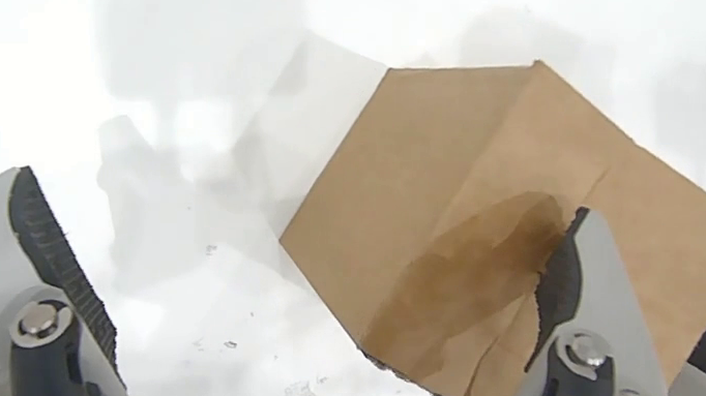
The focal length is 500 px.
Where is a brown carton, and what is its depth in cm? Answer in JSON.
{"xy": [430, 224], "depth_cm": 11.7}
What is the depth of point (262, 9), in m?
0.168
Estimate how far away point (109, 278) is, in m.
0.175
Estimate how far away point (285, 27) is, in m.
0.172
